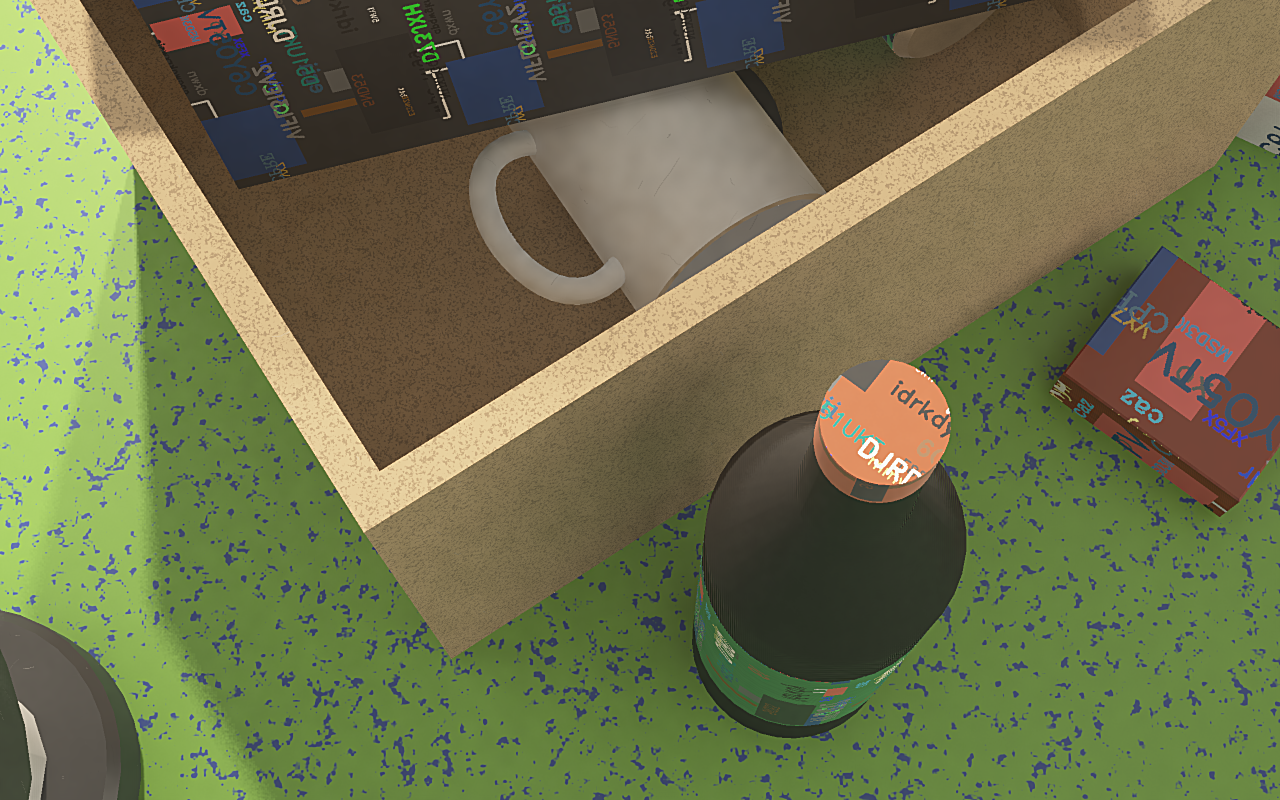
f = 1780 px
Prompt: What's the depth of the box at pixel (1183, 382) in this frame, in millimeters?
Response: 697

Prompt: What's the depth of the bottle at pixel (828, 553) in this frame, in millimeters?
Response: 468

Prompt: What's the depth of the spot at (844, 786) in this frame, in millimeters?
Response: 678

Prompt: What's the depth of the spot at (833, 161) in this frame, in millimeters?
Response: 752

